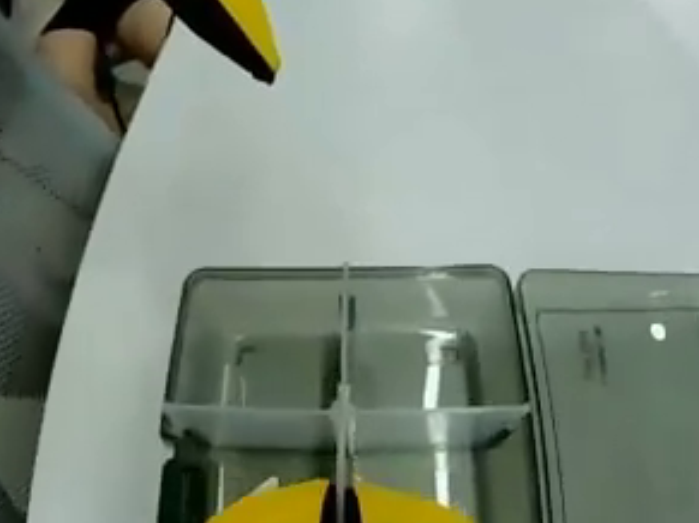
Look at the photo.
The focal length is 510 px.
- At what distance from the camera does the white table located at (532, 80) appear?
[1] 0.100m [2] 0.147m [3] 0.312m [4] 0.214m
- [3] 0.312m
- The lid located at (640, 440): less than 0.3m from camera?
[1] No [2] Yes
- [2] Yes
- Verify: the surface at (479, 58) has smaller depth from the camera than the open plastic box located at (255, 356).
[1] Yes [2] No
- [2] No
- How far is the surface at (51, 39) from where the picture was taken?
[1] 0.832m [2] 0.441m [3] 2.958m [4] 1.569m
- [1] 0.832m
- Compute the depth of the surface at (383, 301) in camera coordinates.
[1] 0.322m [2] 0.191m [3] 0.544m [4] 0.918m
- [2] 0.191m
